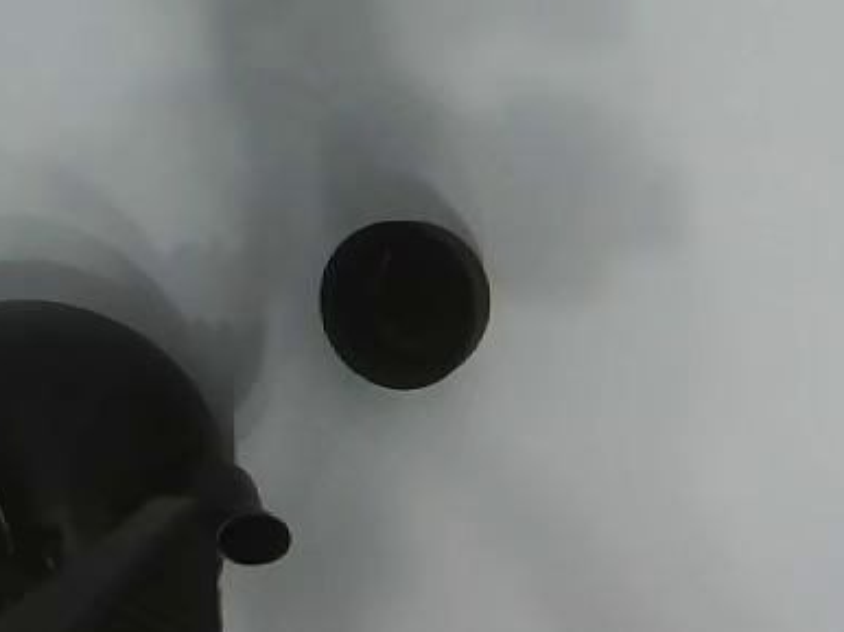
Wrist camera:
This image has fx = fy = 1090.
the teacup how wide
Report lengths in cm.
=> 4.9 centimetres
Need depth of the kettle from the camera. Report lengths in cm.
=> 27.6 centimetres
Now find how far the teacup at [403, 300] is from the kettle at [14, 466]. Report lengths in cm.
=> 11.2 centimetres
